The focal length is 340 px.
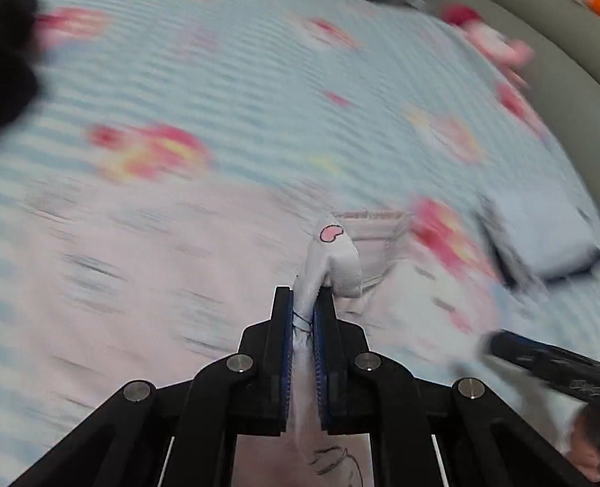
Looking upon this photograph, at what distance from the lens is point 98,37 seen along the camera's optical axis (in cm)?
34.8

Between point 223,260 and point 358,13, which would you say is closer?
point 223,260

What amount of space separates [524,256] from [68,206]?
0.496 meters

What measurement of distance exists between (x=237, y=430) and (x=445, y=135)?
2.000ft

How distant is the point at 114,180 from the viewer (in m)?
0.244

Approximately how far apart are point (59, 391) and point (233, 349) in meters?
0.117

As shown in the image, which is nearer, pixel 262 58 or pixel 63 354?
pixel 63 354

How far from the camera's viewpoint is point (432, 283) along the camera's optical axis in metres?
0.320

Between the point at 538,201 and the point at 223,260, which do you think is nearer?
the point at 223,260

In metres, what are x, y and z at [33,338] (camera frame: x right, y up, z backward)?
(-0.163, -0.064, -0.152)

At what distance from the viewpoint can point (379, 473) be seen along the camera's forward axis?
0.161ft

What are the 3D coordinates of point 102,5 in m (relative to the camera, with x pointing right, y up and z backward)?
(-0.354, 0.408, -0.402)

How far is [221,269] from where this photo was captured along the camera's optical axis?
23.9 centimetres

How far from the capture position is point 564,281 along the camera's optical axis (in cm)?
37.8

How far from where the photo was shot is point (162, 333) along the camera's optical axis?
19.6 cm

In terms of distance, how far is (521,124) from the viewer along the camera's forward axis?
620mm

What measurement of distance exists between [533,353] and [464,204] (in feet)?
0.996

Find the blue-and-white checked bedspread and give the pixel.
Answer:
(253, 67)
